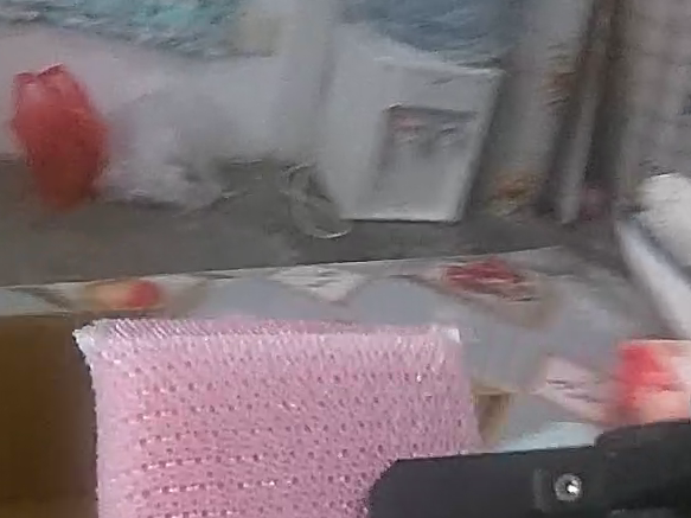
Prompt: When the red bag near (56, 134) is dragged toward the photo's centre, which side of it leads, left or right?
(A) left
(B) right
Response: B

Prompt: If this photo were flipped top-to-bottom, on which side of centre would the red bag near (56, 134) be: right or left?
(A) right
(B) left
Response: B

